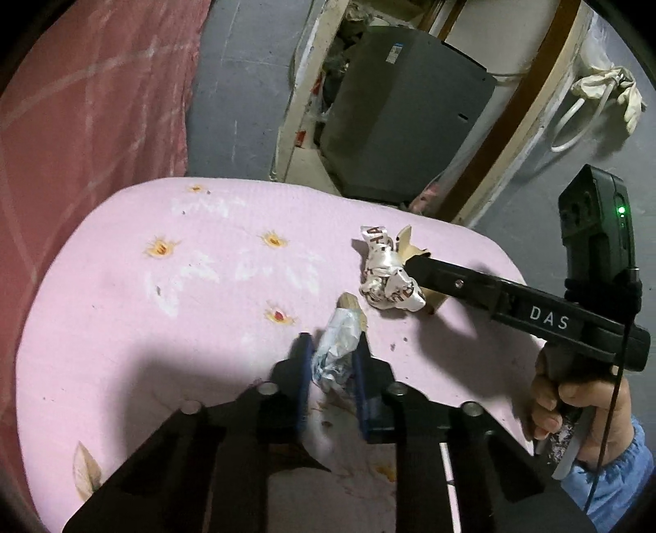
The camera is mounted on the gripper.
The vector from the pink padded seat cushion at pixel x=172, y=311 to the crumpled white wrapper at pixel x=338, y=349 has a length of 8cm.
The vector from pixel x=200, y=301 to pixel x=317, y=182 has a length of 117cm.
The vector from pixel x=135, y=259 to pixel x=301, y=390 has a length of 11cm.
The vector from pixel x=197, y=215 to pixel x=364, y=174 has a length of 103cm.
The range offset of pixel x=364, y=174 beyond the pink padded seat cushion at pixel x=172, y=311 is 95cm.
